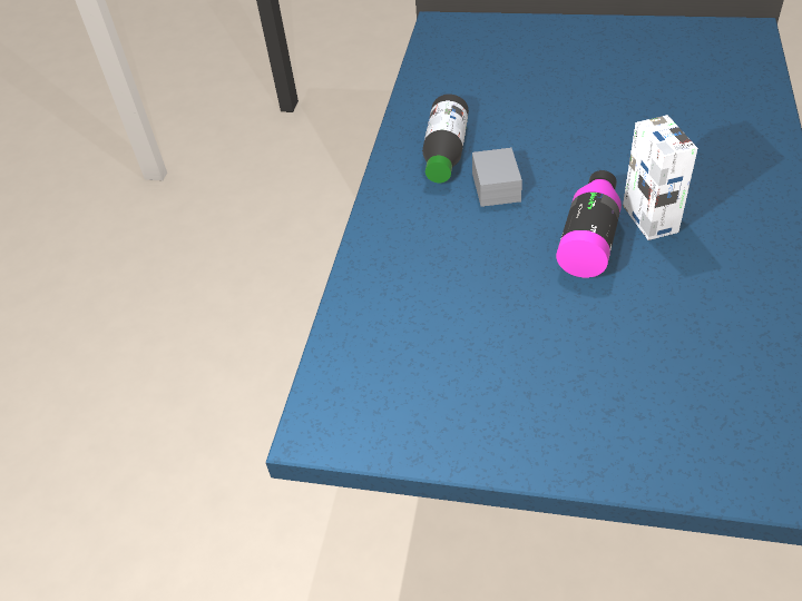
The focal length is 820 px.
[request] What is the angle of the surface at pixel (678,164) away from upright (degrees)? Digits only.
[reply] 0
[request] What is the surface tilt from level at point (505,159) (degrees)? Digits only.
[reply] 0
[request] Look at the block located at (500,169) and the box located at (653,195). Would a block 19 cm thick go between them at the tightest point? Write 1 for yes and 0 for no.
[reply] 0
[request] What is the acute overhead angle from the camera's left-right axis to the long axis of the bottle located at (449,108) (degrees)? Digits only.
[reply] 81
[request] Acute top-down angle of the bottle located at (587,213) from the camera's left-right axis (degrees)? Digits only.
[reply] 71
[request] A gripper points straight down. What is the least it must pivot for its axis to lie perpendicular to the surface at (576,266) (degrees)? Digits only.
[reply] 90
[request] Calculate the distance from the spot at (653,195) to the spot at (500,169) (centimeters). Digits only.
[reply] 18
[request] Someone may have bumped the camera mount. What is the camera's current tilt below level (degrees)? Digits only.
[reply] 47
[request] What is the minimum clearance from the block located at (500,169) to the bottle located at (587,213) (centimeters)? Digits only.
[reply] 6
